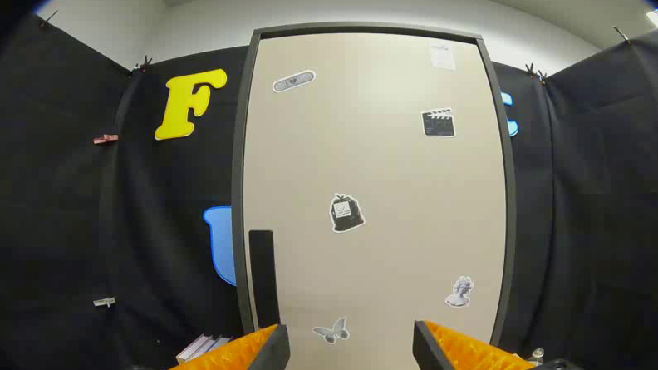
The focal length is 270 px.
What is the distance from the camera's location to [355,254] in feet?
1.257

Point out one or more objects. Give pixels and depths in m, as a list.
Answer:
- shoe cabinet [374, 225]: 0.386 m
- dark handle [262, 277]: 0.387 m

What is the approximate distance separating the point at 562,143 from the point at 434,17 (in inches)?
37.28

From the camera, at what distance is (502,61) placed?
1017 mm

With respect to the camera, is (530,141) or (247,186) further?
(530,141)

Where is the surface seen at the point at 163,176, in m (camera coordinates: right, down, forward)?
(-0.612, -0.051, 0.875)

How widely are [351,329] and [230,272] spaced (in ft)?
1.866

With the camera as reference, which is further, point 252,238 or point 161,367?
point 161,367

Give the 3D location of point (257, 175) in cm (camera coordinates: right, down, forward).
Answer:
(-11.1, -1.8, 41.1)

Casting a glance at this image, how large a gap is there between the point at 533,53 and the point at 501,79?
567 millimetres

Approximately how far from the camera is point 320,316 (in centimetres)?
37.3

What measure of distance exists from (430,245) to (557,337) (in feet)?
3.013

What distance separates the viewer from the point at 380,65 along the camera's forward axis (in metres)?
0.419

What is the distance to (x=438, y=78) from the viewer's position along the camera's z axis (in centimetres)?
40.8

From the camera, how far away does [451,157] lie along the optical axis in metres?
0.390

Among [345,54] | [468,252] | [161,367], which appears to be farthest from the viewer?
[161,367]

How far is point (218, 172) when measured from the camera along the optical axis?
870 mm

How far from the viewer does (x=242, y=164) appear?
41.6cm
